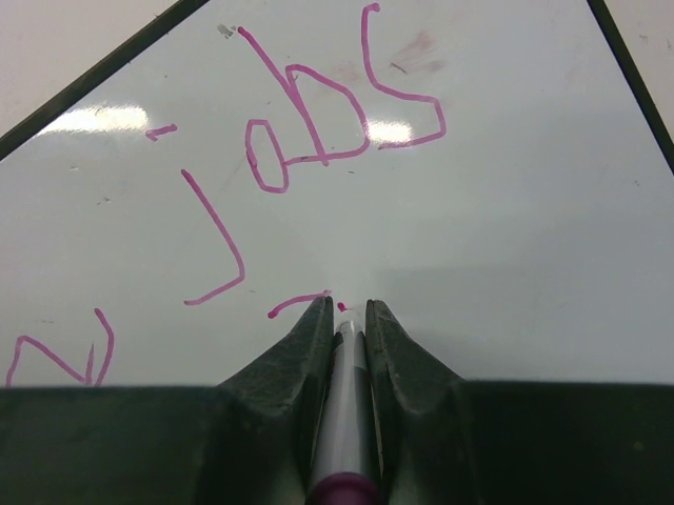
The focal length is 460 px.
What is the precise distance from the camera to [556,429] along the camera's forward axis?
31 millimetres

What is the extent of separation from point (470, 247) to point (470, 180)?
0.027 meters

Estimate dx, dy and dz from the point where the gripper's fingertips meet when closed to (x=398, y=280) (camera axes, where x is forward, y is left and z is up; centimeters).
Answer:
(3.4, -2.1, 0.7)

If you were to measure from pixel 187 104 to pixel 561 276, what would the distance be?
0.532ft

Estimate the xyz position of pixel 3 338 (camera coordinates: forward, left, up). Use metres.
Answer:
(0.180, 0.128, -0.033)

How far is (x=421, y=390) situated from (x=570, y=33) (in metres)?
0.159

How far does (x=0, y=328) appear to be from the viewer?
0.179 meters

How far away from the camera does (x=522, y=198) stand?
7.07 inches

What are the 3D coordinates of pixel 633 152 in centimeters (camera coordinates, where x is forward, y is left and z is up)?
(17.9, -12.1, 4.1)

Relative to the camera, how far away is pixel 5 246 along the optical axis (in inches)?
6.76

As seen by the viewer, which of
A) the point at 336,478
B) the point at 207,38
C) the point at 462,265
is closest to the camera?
the point at 336,478

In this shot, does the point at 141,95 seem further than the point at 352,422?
Yes

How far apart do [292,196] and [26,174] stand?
0.094 meters

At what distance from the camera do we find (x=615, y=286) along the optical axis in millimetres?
191

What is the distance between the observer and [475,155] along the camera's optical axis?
17.5 cm

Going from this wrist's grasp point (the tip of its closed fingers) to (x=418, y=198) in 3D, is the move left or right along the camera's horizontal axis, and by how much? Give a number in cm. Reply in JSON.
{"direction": "right", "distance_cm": 2.8}

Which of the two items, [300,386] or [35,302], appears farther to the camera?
[35,302]

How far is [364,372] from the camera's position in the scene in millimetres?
117

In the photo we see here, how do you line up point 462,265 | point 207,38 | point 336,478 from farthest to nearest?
point 462,265 > point 207,38 > point 336,478

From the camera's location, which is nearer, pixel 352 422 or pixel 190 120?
pixel 352 422

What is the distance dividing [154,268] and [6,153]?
64mm

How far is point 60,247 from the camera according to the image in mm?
173

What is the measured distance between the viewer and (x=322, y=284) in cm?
18.2

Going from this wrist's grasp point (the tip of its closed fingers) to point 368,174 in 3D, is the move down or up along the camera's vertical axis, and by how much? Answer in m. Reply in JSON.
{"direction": "up", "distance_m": 0.048}

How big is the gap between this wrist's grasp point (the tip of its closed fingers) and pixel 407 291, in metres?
0.044

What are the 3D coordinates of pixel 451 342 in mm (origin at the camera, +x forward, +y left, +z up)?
(191, -49, -38)
